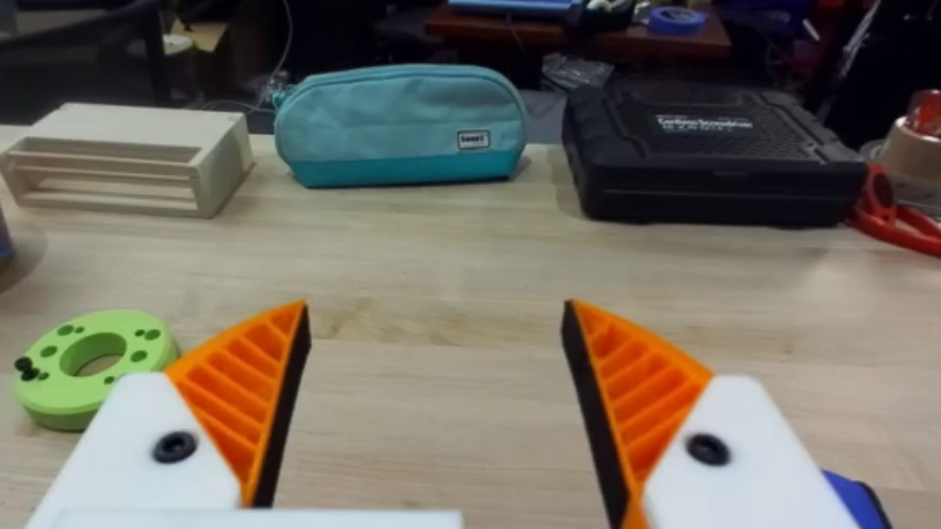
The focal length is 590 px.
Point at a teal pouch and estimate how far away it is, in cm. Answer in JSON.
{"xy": [398, 124], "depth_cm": 54.8}
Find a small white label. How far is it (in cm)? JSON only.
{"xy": [474, 138], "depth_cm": 56.0}
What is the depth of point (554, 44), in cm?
131.9
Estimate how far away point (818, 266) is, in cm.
47.2
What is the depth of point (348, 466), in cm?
32.9
